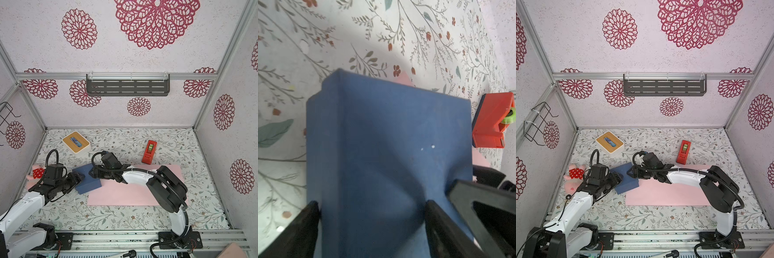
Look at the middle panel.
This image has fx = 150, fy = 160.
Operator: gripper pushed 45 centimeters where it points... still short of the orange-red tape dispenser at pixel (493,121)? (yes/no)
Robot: no
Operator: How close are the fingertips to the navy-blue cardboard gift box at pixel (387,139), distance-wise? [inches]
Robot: around 1.8 inches
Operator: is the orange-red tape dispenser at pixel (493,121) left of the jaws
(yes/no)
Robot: no
